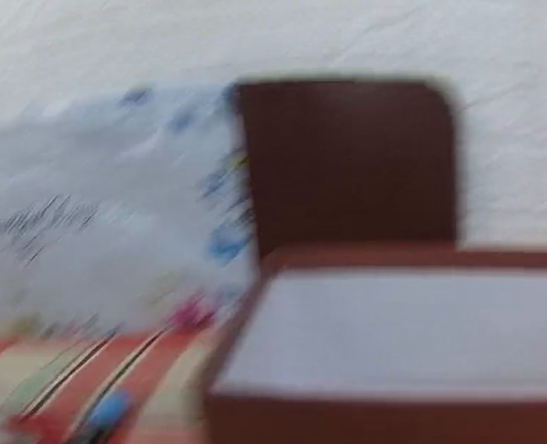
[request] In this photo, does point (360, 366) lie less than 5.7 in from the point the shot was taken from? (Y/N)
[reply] N
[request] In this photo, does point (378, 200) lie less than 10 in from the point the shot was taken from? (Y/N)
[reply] N
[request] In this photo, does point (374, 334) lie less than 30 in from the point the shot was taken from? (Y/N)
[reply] Y
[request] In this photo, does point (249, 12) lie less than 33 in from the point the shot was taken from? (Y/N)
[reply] Y
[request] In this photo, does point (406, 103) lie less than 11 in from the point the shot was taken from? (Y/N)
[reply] N
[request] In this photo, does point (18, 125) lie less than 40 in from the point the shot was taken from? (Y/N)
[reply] Y
